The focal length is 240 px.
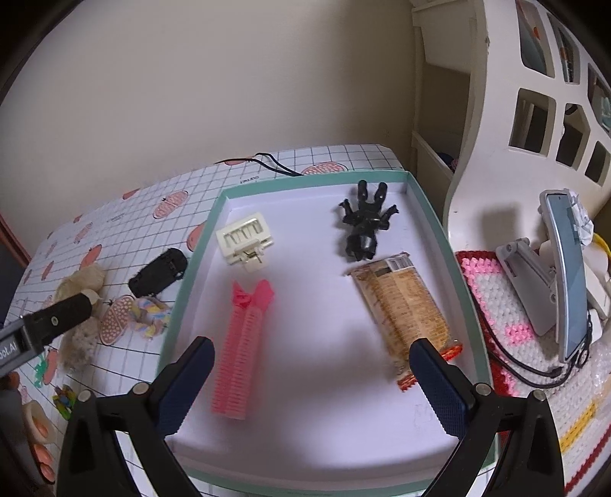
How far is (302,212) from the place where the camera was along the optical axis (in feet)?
0.850

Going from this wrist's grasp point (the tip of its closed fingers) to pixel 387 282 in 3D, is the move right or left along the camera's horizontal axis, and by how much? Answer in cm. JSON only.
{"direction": "right", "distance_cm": 5.5}

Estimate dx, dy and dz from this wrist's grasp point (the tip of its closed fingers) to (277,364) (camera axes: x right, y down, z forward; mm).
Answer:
(-25, 33, 33)

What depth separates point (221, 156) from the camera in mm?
453

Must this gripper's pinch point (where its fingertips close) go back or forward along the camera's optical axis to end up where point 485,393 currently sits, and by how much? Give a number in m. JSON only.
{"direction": "back", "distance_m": 0.073}

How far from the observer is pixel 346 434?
4.98 inches

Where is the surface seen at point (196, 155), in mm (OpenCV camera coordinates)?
(-254, -258, 442)

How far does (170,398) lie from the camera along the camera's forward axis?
0.202 ft

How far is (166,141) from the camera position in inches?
15.83

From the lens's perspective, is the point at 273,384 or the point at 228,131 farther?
the point at 228,131

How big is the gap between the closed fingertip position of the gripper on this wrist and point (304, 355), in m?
0.044

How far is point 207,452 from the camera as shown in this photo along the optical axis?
122 millimetres

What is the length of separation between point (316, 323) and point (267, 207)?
6.34 inches

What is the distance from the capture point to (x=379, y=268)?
0.558 ft

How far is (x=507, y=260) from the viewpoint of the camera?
19.1 cm

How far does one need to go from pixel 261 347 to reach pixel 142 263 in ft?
0.705

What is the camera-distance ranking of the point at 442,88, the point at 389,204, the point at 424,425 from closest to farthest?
the point at 424,425 < the point at 389,204 < the point at 442,88

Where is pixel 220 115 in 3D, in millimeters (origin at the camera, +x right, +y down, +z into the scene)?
(-180, -312, 378)

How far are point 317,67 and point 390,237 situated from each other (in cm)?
35.3

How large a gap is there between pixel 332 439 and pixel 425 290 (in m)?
0.123

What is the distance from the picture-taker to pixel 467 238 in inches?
8.52

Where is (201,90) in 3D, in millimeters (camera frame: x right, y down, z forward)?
(-214, -354, 328)

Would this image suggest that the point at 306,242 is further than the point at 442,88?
No

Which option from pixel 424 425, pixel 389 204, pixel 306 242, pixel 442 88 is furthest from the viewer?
pixel 442 88

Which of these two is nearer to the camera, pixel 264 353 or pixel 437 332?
pixel 437 332

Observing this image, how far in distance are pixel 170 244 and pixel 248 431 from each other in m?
0.245

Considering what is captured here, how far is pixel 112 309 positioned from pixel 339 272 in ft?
0.907
